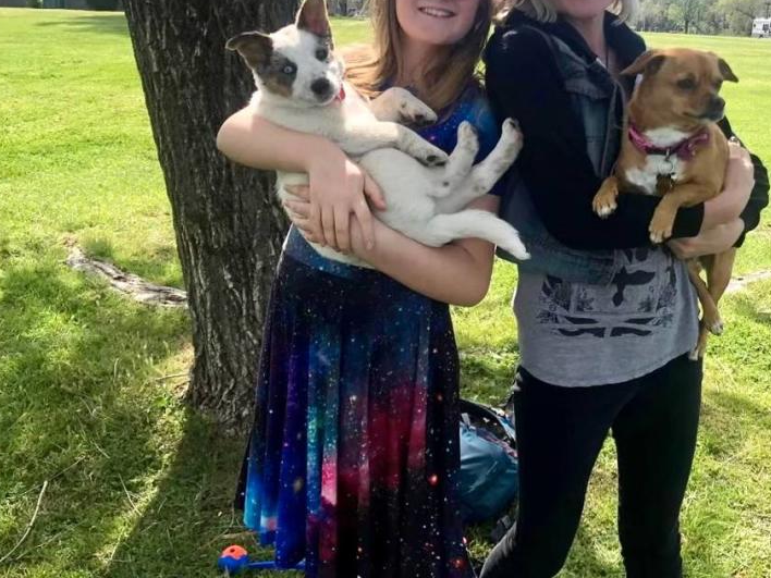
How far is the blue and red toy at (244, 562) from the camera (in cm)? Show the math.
Endpoints: (217, 565), (302, 565)
Physical size ≈ 32.2 cm
Size in the image = 302 − 217 = 85 px
Focal length ≈ 710 px
Distance from the camera = focal length × physical size ÷ size in the image = 710 × 32.2 ÷ 85 = 269.0 cm
